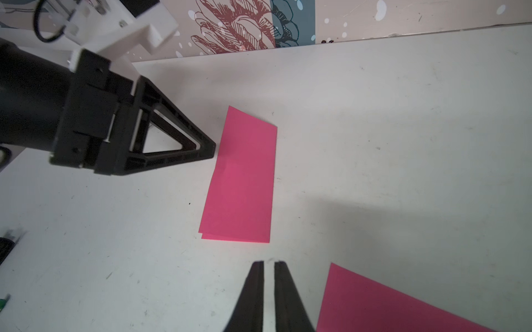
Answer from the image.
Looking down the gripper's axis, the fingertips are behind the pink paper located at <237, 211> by 0.09 m.
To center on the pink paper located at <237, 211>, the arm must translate left.
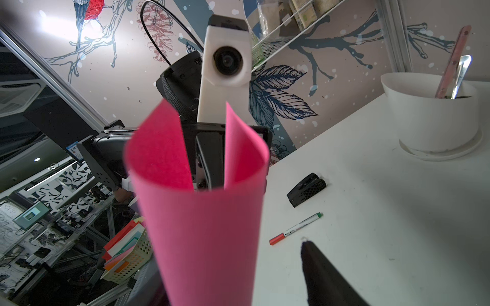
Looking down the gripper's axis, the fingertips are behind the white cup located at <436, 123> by 0.23 m.
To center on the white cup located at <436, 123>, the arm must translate right.
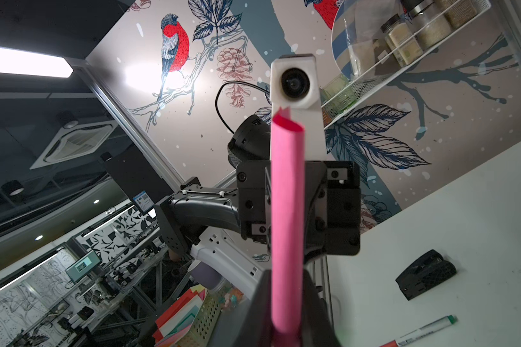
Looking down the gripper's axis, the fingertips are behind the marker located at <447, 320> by 0.14 m.
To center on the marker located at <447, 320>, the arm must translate right.
